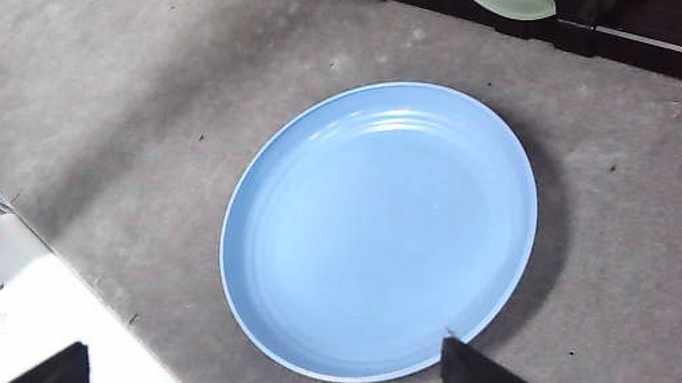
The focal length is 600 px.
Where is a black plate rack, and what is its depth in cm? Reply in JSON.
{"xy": [626, 20], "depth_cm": 36.1}
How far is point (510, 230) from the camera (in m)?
0.337
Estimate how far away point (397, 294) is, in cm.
35.6
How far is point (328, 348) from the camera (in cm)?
35.8
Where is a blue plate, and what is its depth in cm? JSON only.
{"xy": [378, 235], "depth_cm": 37.9}
